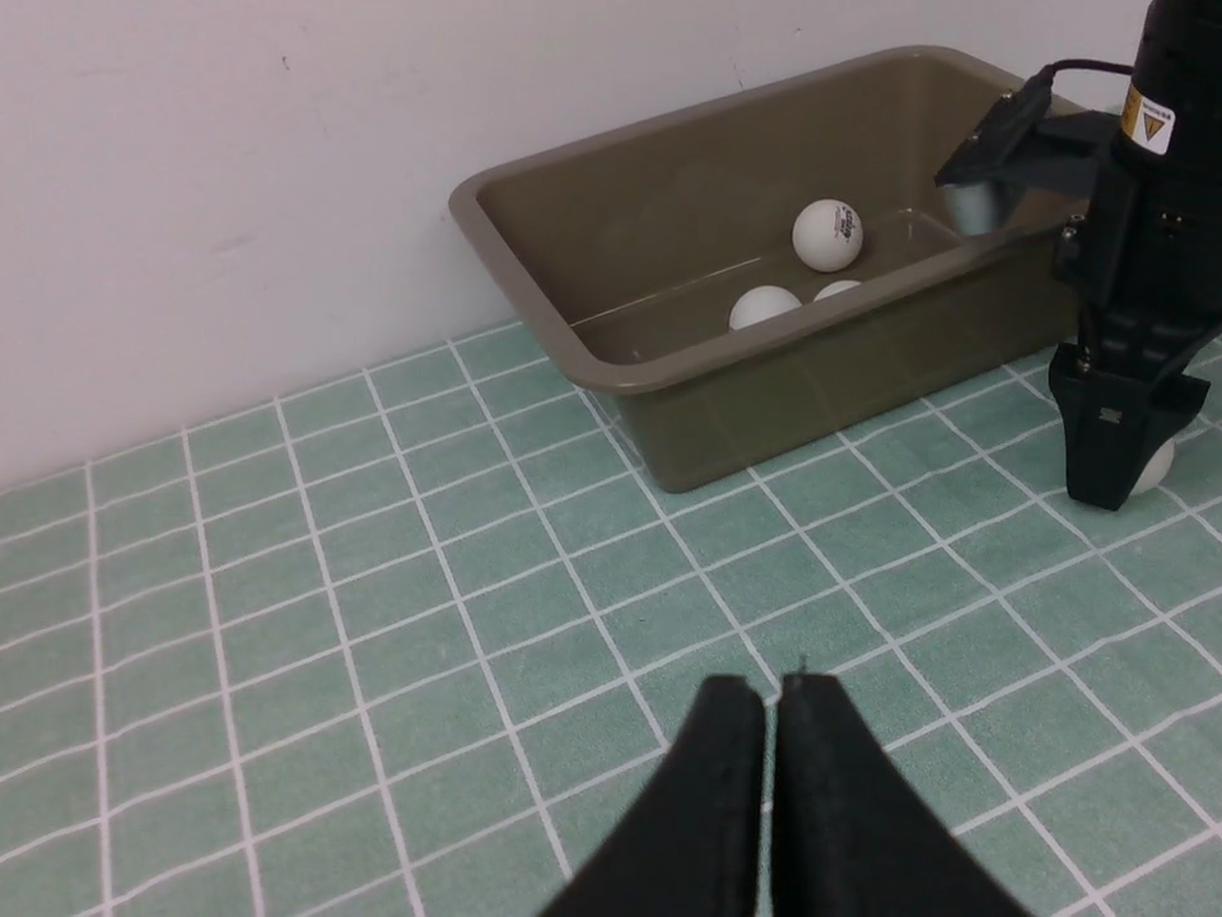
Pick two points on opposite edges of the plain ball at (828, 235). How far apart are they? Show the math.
True size: about 3.9 cm
Opposite edges: (793, 235), (863, 235)
Apparent size = 863 - 793 = 70 px
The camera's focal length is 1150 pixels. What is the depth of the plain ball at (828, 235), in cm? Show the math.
Distance = focal length * true size / apparent size = 1150 * 3.9 / 70 = 64.1 cm
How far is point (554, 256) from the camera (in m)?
0.630
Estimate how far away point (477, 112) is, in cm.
60.3
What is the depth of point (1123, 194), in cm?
41.0
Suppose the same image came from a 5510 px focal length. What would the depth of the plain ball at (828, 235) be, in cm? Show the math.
Distance = focal length * true size / apparent size = 5510 * 3.9 / 70 = 307.0 cm
